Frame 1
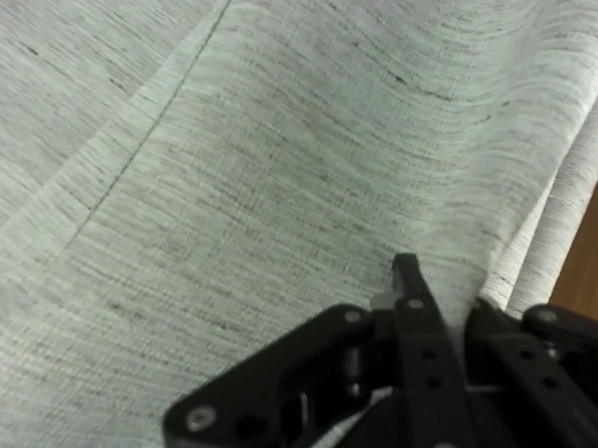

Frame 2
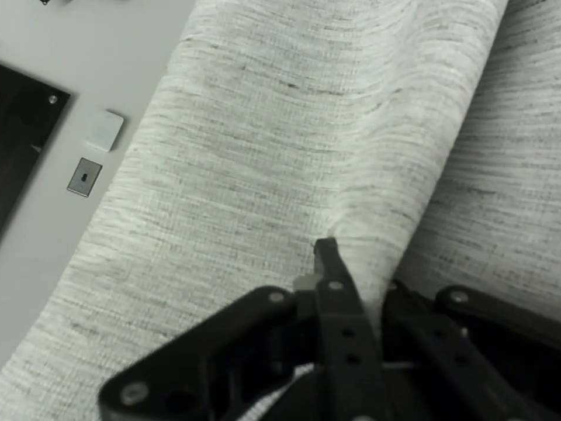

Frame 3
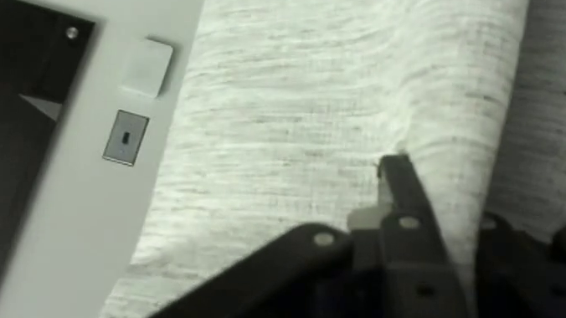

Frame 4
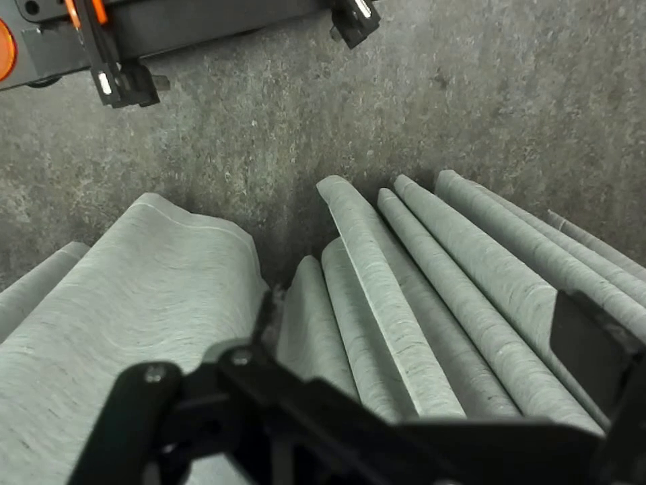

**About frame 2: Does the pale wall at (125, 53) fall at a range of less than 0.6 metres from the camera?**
no

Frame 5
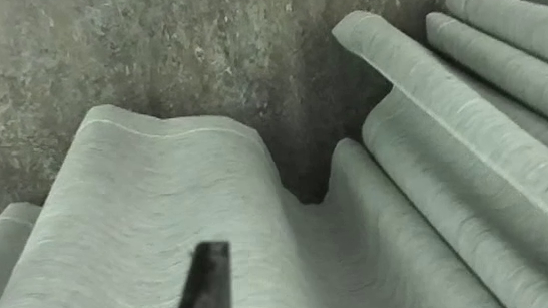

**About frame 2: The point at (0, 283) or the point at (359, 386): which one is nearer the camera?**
point at (359, 386)

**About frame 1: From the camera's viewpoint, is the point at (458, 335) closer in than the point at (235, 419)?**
no

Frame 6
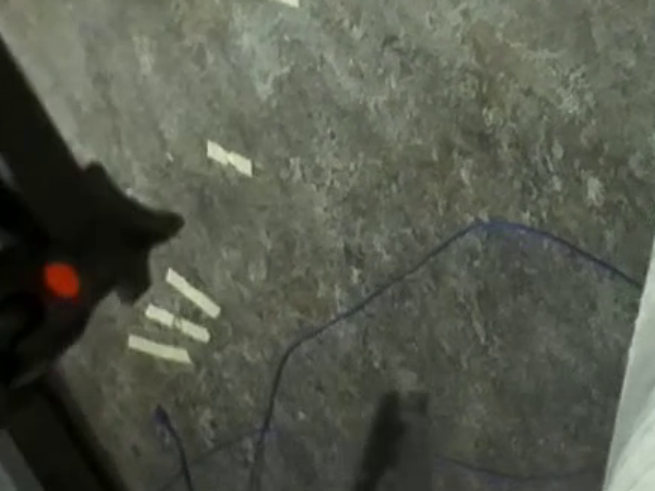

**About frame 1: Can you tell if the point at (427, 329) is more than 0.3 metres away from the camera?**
no

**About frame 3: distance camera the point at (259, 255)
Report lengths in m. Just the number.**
0.117

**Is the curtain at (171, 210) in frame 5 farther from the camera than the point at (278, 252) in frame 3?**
yes

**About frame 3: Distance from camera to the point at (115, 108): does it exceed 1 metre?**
yes

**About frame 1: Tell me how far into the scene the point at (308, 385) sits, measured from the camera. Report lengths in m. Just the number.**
0.103

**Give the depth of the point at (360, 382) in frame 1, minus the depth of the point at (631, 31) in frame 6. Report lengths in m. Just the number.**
-1.316

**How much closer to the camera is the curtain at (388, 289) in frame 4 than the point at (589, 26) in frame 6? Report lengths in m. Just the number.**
0.737

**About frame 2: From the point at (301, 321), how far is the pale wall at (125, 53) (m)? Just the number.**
1.514

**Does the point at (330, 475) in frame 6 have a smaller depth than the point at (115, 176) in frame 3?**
no

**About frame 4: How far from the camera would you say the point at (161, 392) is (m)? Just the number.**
0.102

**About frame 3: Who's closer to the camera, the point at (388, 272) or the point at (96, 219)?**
point at (388, 272)

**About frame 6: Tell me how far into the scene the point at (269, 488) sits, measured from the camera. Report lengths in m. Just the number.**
1.981

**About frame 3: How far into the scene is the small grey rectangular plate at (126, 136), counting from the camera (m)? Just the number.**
1.359

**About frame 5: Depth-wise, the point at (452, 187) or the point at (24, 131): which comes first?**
point at (452, 187)

